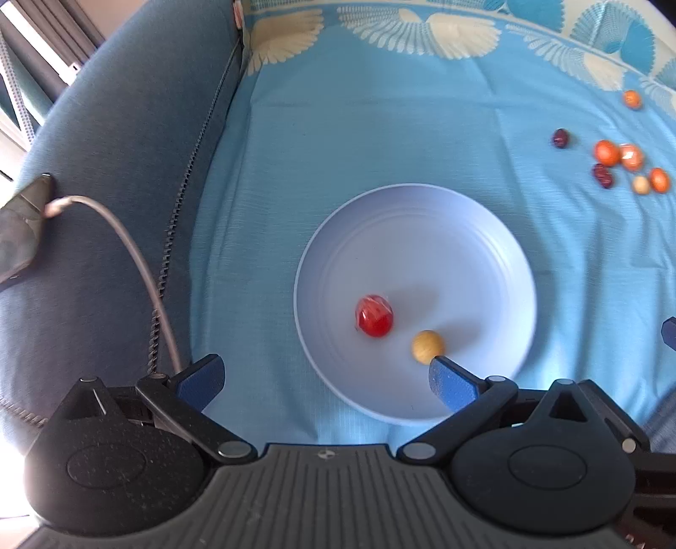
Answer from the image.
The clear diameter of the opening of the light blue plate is 18.5cm.
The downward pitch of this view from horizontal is 70°.
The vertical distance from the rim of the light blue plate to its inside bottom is 1.8cm.
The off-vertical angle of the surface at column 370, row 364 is 83°.
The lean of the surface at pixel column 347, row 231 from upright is 60°.
